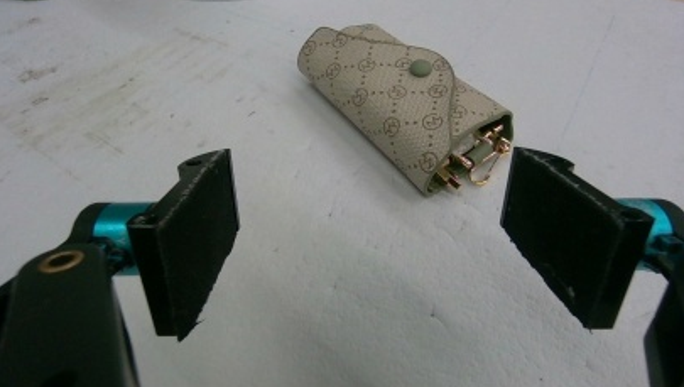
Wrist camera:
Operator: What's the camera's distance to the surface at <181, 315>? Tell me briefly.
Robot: The surface at <181, 315> sits about 77 mm away.
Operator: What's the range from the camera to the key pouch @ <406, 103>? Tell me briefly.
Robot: About 163 mm.
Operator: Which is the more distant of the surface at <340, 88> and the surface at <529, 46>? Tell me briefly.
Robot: The surface at <529, 46>, by depth.
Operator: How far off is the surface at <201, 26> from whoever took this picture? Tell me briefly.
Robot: I'd estimate 259 mm.
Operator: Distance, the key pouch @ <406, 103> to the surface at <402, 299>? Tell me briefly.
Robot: Looks like 84 mm.
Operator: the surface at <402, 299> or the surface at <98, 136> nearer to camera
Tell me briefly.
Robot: It's the surface at <402, 299>.
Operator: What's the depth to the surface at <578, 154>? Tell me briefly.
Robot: I'd say 184 mm.
